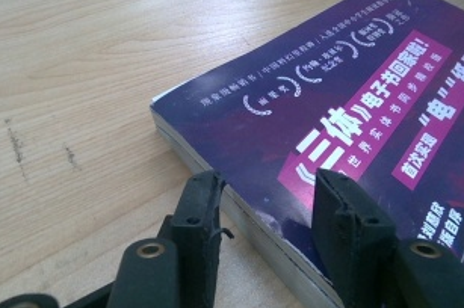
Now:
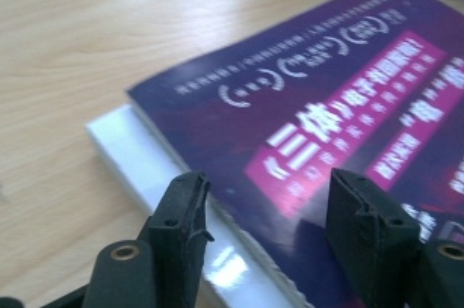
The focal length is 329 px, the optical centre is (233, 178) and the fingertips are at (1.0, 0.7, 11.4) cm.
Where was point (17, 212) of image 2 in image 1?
[90, 177]
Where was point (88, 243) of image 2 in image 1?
[153, 206]
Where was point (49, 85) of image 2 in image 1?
[110, 68]
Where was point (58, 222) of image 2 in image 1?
[126, 187]
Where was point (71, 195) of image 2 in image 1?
[136, 164]
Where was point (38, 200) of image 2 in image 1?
[107, 168]
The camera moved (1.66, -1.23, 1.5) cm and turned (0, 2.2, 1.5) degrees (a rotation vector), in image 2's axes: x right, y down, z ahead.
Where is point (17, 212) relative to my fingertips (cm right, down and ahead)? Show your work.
Match in image 1: (90, 177)
Lens distortion: small
Corrected for the turn = (90, 177) rotated by (0, -2.2, -1.5) degrees = (75, 181)
Shift in x = 75 − 17 = 58 px
Pixels from centre = 75 − 233 = -158 px
Depth = (focal length × move right − pixels from centre × move ahead) / shift = (329 × 1.66 − (-158) × 1.5) / 58 = (546.14 − (-237)) / 58 = 783.14 / 58 = 13.5 cm
Right of the camera = (x − centre x) × depth / focal length = (17 − 233) × 13.5 / 329 = -8.9 cm
Down from the camera = (y − centre y) × depth / focal length = (212 − 178) × 13.5 / 329 = 1.4 cm
Offset = (right, down, depth) − fingertips = (-8.9, 1.4, 13.5) − (1.0, 0.7, 11.4) = (-9.9, 0.7, 2.1) cm
If I closed now, would that point be between the fingertips? no
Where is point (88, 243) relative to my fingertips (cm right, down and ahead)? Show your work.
Match in image 1: (153, 206)
Lens distortion: small
Corrected for the turn = (153, 206) rotated by (0, -2.2, -1.5) degrees = (140, 209)
Shift in x = 140 − 88 = 52 px
Pixels from centre = 140 − 233 = -93 px
Depth = (focal length × move right − pixels from centre × move ahead) / shift = (329 × 1.66 − (-93) × 1.5) / 52 = (546.14 − (-139.5)) / 52 = 685.64 / 52 = 13.2 cm
Right of the camera = (x − centre x) × depth / focal length = (88 − 233) × 13.2 / 329 = -5.8 cm
Down from the camera = (y − centre y) × depth / focal length = (243 − 178) × 13.2 / 329 = 2.6 cm
Offset = (right, down, depth) − fingertips = (-5.8, 2.6, 13.2) − (1.0, 0.7, 11.4) = (-6.8, 1.9, 1.8) cm
If I closed now, would that point be between the fingertips? no
